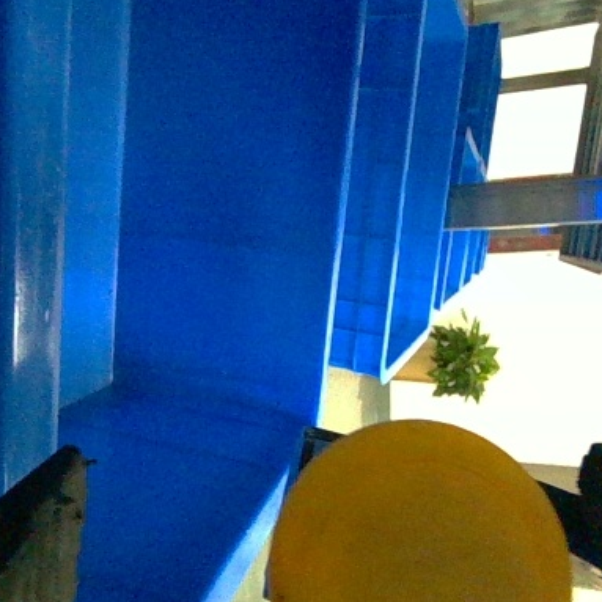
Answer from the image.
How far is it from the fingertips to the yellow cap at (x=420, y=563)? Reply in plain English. 2.2 centimetres from the fingertips.
